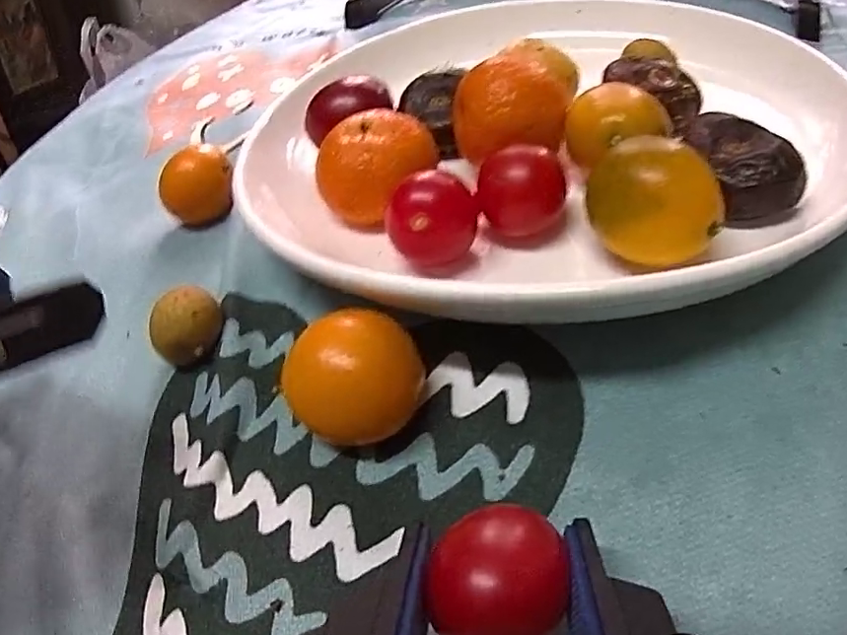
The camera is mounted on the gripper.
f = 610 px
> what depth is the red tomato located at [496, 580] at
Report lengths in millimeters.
100 millimeters
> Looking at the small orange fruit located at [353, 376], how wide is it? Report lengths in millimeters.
36 millimeters
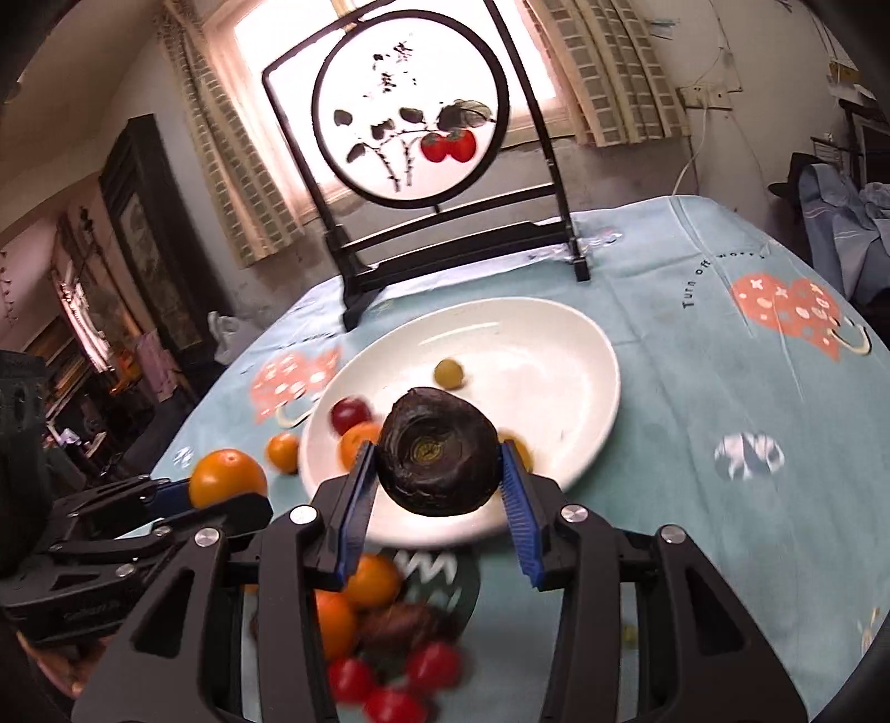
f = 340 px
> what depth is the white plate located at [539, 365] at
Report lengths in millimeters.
280 millimeters
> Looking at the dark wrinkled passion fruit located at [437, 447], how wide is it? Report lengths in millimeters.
41 millimeters
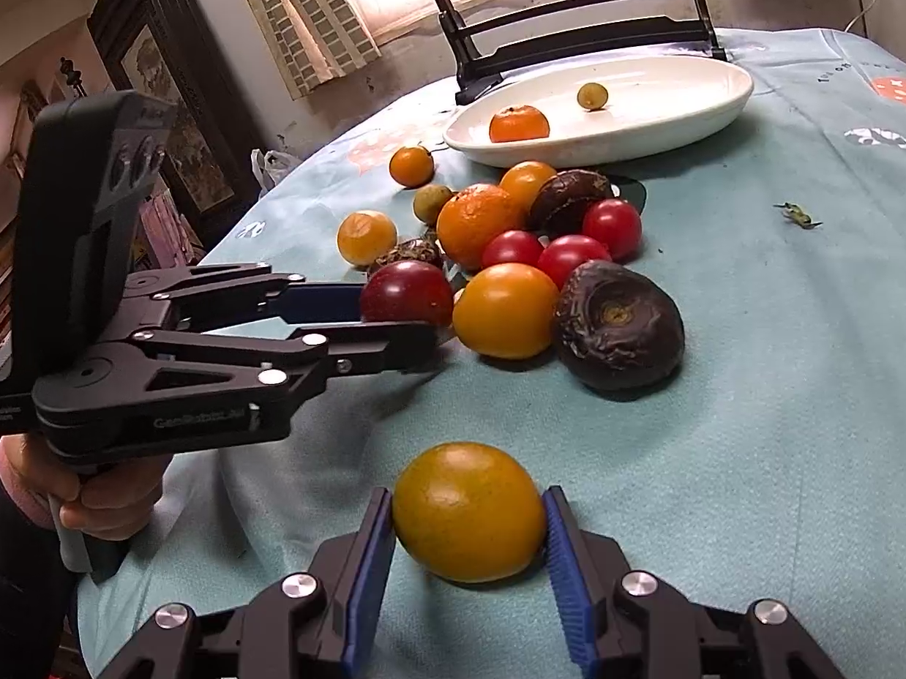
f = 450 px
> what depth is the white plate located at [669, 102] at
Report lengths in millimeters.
294 millimeters
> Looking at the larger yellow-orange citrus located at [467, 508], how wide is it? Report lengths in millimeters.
38 millimeters
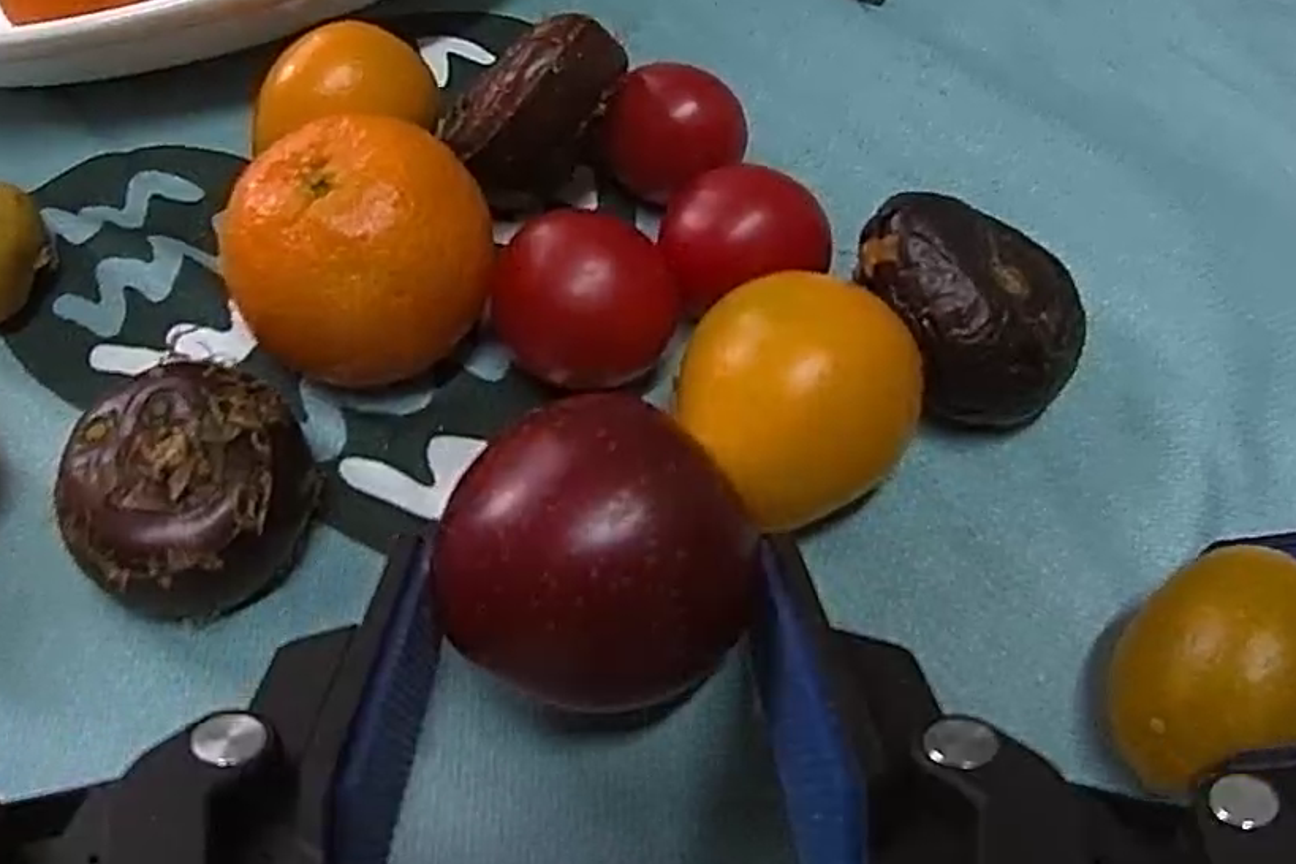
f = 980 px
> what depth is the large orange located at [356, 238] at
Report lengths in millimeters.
145 millimeters
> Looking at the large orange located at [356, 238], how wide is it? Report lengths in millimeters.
43 millimeters
